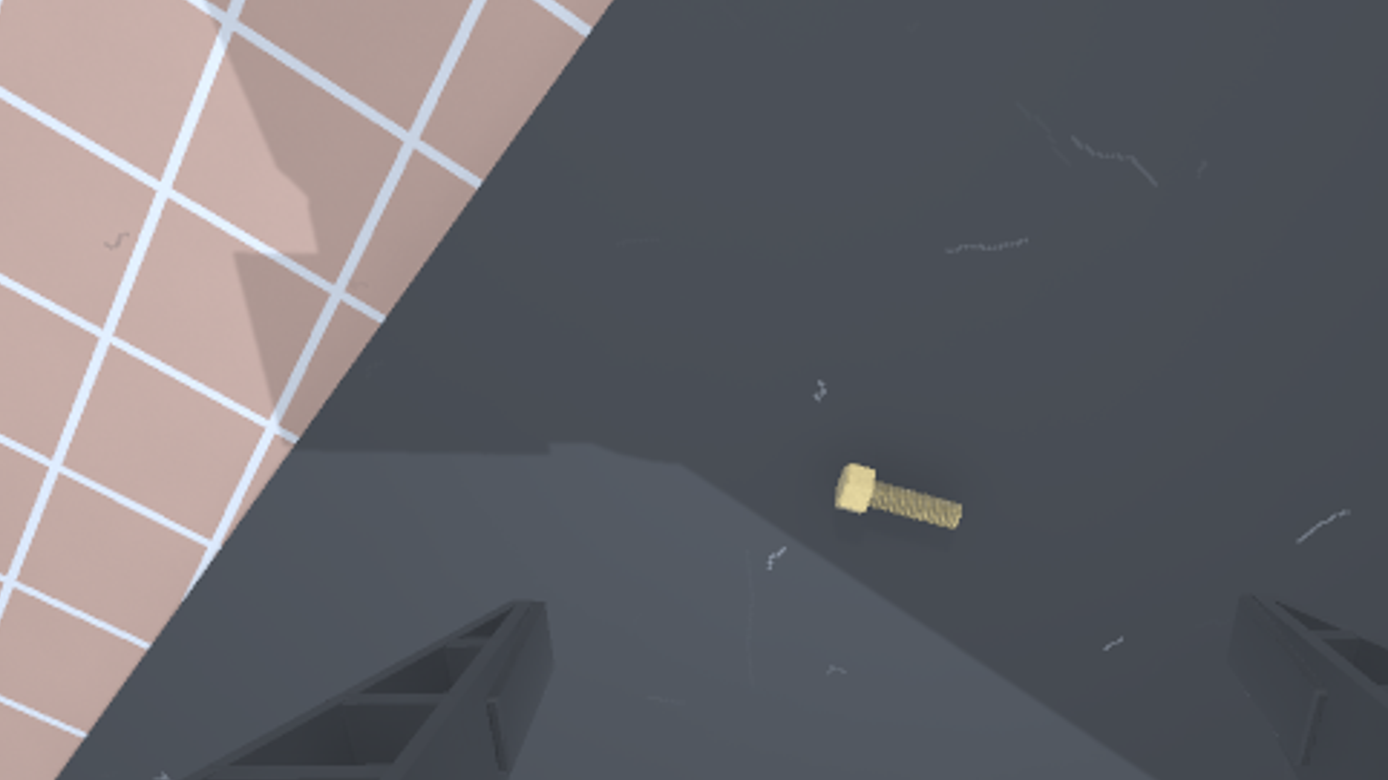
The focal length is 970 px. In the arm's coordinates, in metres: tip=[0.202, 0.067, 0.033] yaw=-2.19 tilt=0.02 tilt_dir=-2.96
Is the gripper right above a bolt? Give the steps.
Bolt: at (891, 499)
Going straight down, the gripper lands at: (867, 484)
Gap right in the picture ≈ 0.004 m
Gap up in the picture ≈ -0.004 m
Picture right, in the arm's axes = (cos(yaw), sin(yaw)) = (cos(-2.19), sin(-2.19)) = (-0.580, -0.814)
Picture up, in the arm's axes = (-sin(yaw), cos(yaw)) = (0.814, -0.580)
Move = gap right × picture right + gap up × picture up = 0.004 × (-0.580, -0.814) + (-0.004) × (0.814, -0.580) = (-0.006, -0.001) m
Target = tip + move = (0.202, 0.067) + (-0.006, -0.001) = (0.196, 0.066) m
Length of the move = √((-0.006)² + (-0.001)²) = 0.006 m
Lined up (within 0.02 m)? 0.006 < 0.02, so yes
